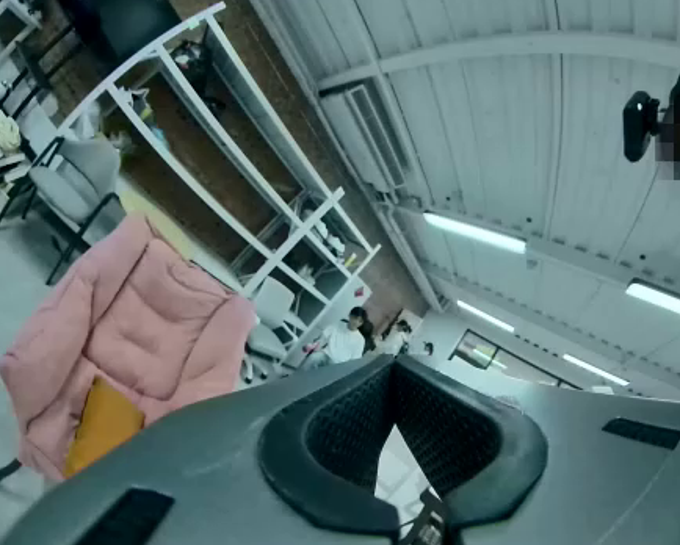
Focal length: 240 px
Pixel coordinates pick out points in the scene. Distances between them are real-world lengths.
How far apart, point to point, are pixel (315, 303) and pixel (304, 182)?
Best guess: 1.56 meters.
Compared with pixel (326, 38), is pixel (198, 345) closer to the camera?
Yes.
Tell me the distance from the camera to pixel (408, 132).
2.15 meters or so.
